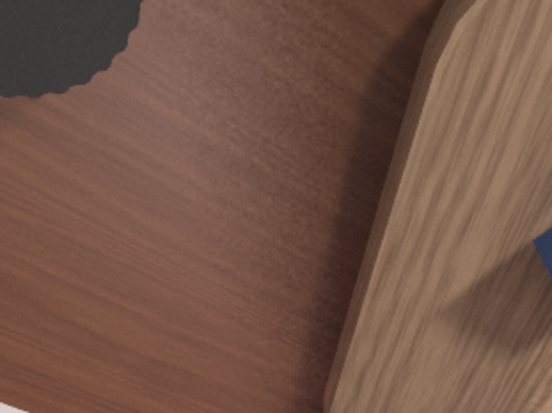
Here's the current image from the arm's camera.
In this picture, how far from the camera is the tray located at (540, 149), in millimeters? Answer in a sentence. The camera is 219 millimetres from the tray located at (540, 149).
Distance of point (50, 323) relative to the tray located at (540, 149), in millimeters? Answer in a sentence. It's about 166 millimetres.
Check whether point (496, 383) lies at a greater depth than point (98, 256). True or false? true
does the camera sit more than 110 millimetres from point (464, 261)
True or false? true
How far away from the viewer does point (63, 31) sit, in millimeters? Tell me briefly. 158 millimetres.
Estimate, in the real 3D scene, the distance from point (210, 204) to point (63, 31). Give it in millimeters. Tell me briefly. Roughly 80 millimetres in a straight line.
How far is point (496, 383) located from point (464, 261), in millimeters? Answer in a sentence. I get 74 millimetres.
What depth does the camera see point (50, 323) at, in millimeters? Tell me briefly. Roughly 253 millimetres from the viewpoint.
